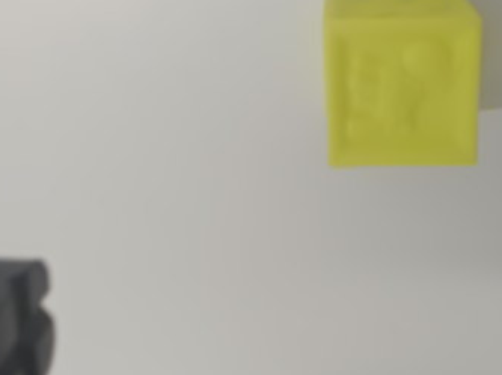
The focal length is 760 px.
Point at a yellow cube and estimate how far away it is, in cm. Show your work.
Location: (403, 51)
Opposite edges: (326, 76), (478, 76)
Size in the image = 478 − 326 = 152 px
Physical size ≈ 5.2 cm
Distance from the camera = focal length × physical size / size in the image = 760 × 5.2 / 152 = 26.0 cm
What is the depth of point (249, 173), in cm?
32.7
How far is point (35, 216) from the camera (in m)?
0.335
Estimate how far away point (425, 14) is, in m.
0.264
